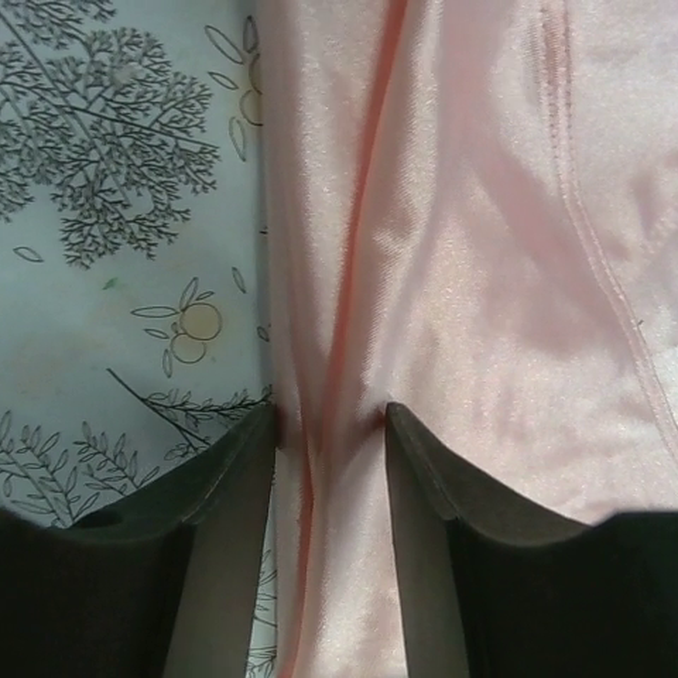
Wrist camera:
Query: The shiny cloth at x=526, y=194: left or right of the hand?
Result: right
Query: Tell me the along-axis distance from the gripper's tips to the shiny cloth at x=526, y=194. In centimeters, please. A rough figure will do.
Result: 5 cm
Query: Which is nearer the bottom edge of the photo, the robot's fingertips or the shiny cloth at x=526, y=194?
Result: the robot's fingertips
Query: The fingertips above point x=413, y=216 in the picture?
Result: no
